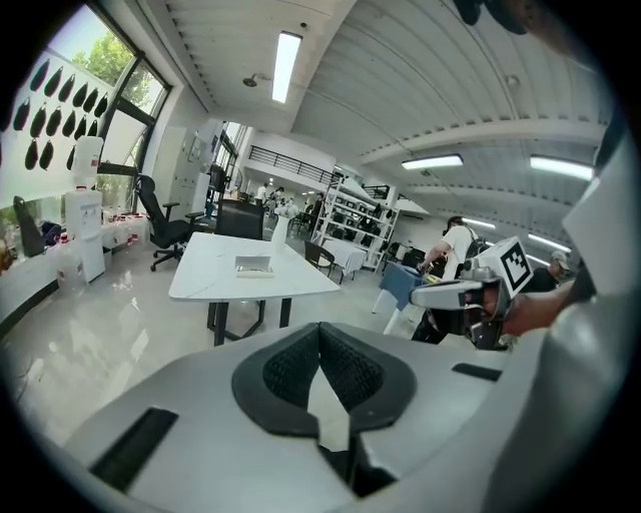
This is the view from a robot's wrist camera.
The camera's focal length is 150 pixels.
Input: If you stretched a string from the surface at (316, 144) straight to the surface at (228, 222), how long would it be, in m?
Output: 3.14 m
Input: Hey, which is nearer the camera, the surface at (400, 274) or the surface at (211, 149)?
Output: the surface at (400, 274)
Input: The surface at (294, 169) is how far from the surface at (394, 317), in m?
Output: 5.50 m
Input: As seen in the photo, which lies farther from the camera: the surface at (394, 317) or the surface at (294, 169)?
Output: the surface at (294, 169)
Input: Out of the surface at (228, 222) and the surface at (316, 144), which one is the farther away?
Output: the surface at (316, 144)
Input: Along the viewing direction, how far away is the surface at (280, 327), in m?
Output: 0.84 m
